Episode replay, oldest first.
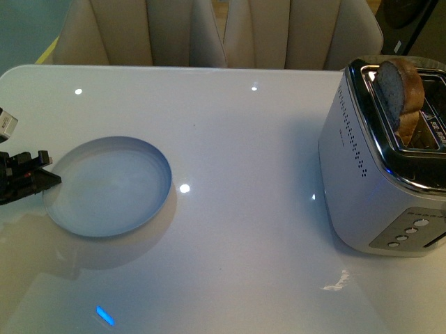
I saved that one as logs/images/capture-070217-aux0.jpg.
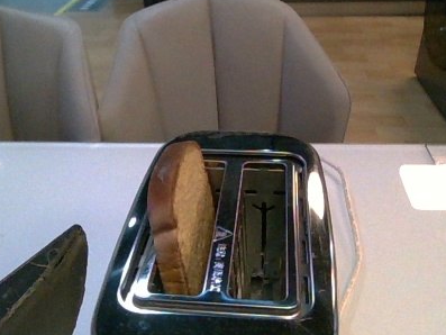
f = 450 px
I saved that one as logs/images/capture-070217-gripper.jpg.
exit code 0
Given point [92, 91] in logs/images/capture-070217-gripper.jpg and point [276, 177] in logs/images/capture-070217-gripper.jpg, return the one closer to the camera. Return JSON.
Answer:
{"estimate": "point [276, 177] in logs/images/capture-070217-gripper.jpg"}
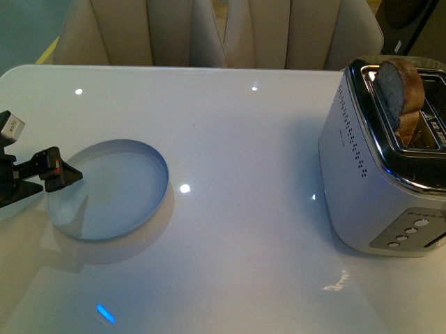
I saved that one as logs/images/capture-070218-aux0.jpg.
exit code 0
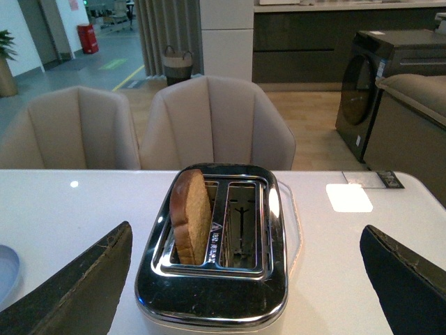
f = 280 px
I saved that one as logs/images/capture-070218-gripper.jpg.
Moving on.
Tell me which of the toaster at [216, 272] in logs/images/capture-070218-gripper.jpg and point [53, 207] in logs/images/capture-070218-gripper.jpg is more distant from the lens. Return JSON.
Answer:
{"estimate": "point [53, 207] in logs/images/capture-070218-gripper.jpg"}
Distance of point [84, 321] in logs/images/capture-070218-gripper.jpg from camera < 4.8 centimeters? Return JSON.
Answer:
{"estimate": false}
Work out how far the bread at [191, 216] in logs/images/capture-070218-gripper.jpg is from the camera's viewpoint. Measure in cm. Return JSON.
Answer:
{"estimate_cm": 29.8}
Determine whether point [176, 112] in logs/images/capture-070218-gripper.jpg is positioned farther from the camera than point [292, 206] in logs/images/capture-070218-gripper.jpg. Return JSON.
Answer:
{"estimate": true}
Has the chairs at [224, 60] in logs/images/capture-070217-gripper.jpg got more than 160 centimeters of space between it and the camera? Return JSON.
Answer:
{"estimate": false}
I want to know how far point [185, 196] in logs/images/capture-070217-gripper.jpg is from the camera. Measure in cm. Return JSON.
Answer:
{"estimate_cm": 31.8}
